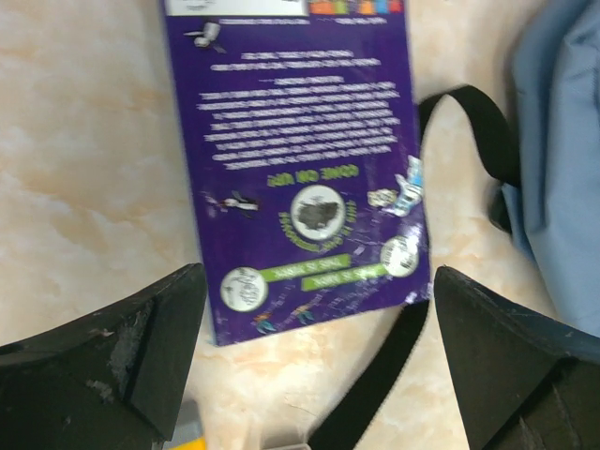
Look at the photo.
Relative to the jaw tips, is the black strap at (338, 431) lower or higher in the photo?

Lower

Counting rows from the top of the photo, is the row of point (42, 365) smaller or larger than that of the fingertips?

Larger

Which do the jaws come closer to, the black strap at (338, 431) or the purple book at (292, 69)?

The purple book

